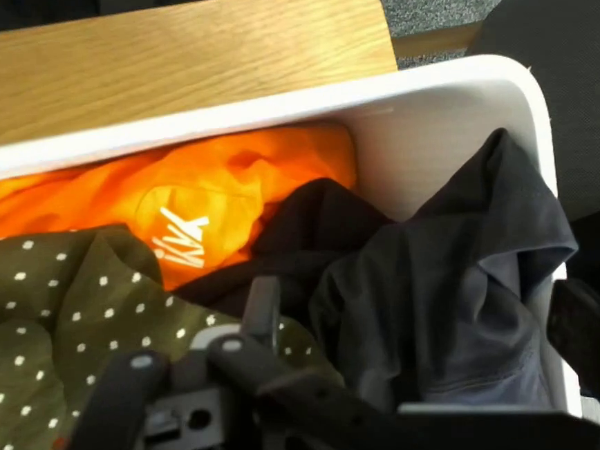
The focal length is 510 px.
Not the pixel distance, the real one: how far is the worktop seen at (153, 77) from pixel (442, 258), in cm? 17.4 centimetres
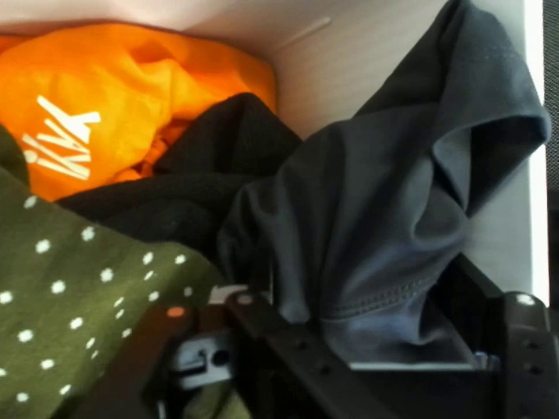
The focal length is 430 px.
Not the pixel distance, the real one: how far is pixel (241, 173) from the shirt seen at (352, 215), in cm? 6.0 centimetres
